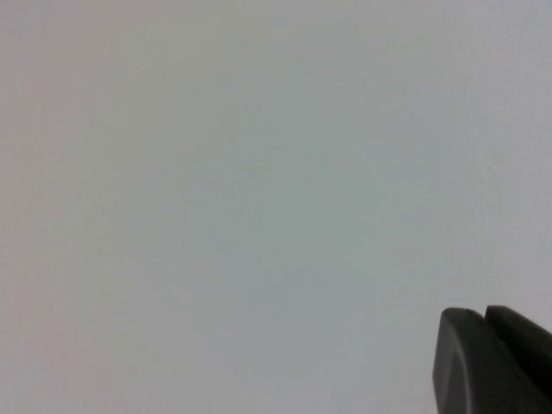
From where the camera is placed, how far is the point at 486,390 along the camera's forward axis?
8.5 cm

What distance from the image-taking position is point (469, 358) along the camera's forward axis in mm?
93

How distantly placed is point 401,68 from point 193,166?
149 mm

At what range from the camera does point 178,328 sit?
365 mm

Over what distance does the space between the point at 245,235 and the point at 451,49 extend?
0.18 meters

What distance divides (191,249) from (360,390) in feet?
0.51

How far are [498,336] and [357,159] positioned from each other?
0.831ft

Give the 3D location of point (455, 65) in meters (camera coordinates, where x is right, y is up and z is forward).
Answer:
(0.114, 0.094, 0.339)

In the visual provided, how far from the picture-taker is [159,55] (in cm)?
33.6

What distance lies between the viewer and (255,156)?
347 millimetres

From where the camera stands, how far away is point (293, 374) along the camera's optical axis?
37.2cm

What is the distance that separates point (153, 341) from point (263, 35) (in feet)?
0.72

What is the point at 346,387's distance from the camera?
37.3 centimetres

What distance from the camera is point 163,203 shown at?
352 millimetres

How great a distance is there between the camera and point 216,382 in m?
0.37

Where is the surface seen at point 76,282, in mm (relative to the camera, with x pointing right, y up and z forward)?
(-137, -48, 360)

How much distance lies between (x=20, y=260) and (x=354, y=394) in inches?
9.75

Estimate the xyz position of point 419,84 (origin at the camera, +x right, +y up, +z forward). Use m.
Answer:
(0.091, 0.082, 0.340)
